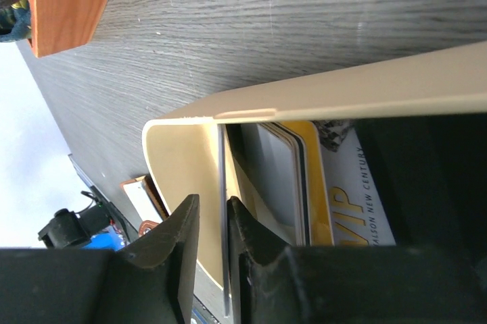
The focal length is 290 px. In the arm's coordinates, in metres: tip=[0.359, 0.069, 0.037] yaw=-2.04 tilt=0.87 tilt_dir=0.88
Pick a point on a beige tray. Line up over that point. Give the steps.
Beige tray: at (450, 81)
Going straight down, the gripper lands at: (252, 175)
Gap right in the picture ~ 0.071 m
Gap up in the picture ~ 0.091 m
Picture right, in the arm's axes = (cos(yaw), sin(yaw)) = (cos(-2.04), sin(-2.04)) = (-0.452, -0.892)
Picture up, in the arm's axes = (-sin(yaw), cos(yaw)) = (0.892, -0.452)
Move = gap right * picture right + gap up * picture up = 0.071 * (-0.452, -0.892) + 0.091 * (0.892, -0.452) = (0.049, -0.104) m
Target = tip + move = (0.359, 0.069) + (0.049, -0.104) = (0.408, -0.035) m
Distance to move = sqrt(0.049**2 + (-0.104)**2) = 0.115 m
Lined up before the move (within 0.02 m)? 0.115 >= 0.02, so no
